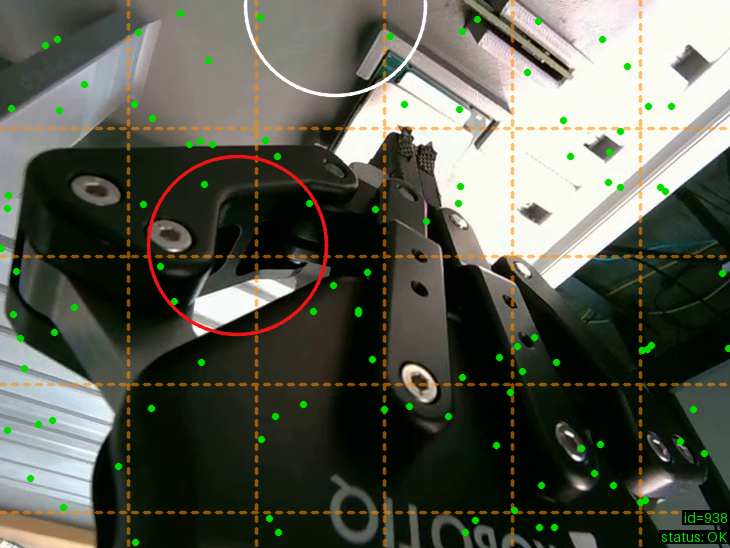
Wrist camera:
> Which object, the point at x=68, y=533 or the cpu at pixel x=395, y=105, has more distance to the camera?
The point at x=68, y=533, it's more distant.
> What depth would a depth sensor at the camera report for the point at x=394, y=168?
Somewhere near 15 centimeters.
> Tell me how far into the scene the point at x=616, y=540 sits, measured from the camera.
Maybe 8 centimeters.
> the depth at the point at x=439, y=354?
Estimated at 8 centimeters.
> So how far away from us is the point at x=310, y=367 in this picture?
It's roughly 7 centimeters from the lens.
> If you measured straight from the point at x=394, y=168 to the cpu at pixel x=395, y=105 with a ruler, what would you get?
I get 3 centimeters.
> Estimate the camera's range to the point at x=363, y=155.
18 centimeters, roughly.
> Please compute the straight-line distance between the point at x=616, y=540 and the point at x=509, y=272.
Estimated: 7 centimeters.
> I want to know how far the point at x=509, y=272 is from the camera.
I'd say 13 centimeters.
